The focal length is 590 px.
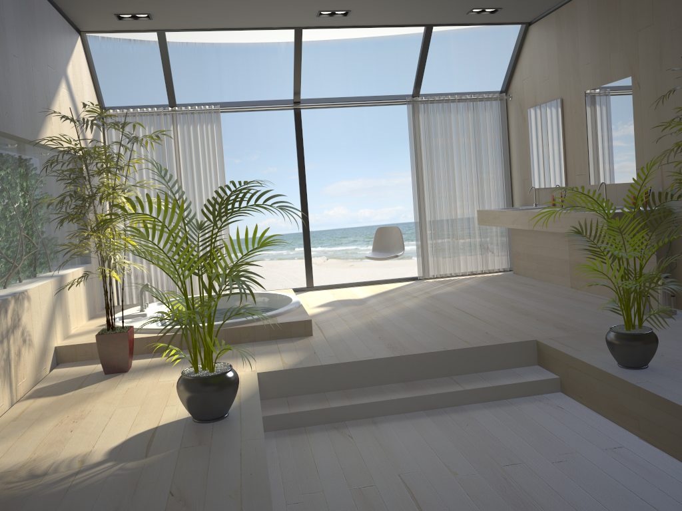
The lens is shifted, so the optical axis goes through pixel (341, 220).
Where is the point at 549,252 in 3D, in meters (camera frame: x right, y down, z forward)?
(2.13, 0.33, 6.03)

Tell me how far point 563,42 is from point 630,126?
1.31m

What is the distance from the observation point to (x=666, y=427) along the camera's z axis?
8.95ft

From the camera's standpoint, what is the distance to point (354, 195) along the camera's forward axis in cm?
1700

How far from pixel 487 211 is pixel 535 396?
10.3 feet

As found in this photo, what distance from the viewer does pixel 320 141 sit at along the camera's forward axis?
1690 centimetres

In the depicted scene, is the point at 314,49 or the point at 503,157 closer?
the point at 503,157

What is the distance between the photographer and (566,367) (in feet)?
11.6

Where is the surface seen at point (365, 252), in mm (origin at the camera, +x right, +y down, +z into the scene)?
(723, 937, 17068)

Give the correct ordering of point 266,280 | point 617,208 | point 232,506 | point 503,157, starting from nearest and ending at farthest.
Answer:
point 232,506, point 617,208, point 503,157, point 266,280

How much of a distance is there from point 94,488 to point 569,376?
8.64ft

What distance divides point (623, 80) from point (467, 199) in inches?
90.4

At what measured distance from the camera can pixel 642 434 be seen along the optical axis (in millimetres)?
2899

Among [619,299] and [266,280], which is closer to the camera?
[619,299]

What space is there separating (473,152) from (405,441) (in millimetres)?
4393

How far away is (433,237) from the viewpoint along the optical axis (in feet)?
22.4

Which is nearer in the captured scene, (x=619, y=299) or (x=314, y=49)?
(x=619, y=299)

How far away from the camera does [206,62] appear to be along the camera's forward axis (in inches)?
639

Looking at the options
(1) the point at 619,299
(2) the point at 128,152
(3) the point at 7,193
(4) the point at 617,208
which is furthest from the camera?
(2) the point at 128,152

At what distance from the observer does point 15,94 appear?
148 inches

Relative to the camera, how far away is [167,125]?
245 inches

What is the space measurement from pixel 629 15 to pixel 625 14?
5 cm

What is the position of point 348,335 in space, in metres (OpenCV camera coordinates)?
(0.06, 0.86, 4.40)
